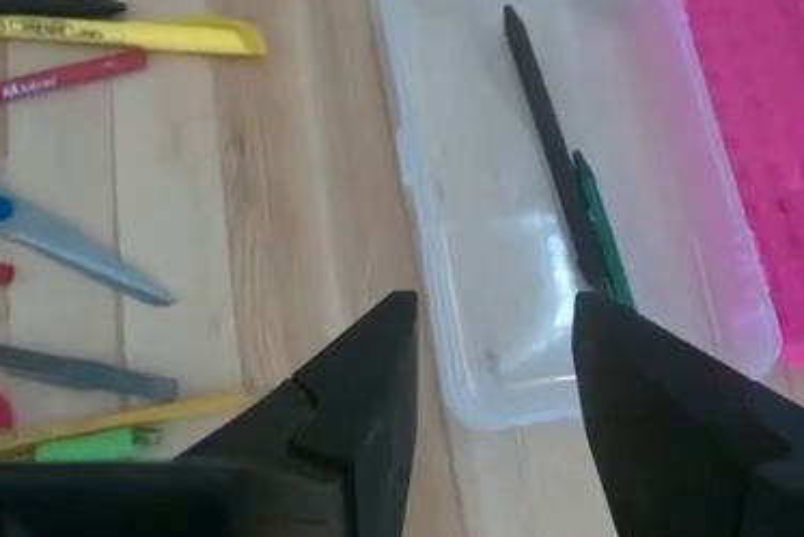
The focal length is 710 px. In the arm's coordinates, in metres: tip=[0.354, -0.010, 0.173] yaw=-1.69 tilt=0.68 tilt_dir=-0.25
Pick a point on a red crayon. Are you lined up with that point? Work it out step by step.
Red crayon: at (100, 67)
Going straight down, the gripper lands at: (403, 386)
Offset right in the picture ≈ -0.138 m
Offset up in the picture ≈ 0.136 m
Picture right, in the arm's axes = (cos(yaw), sin(yaw)) = (cos(-1.69), sin(-1.69)) = (-0.119, -0.993)
Picture up, in the arm's axes = (-sin(yaw), cos(yaw)) = (0.993, -0.119)
Move = offset right × picture right + offset up × picture up = -0.138 × (-0.119, -0.993) + 0.136 × (0.993, -0.119) = (0.151, 0.121) m
New position = tip + move = (0.354, -0.010) + (0.151, 0.121) = (0.505, 0.111) m
Length of the move = √(0.151² + 0.121²) = 0.193 m
Lined up (within 0.02 m)? 0.193 ≥ 0.02, so no
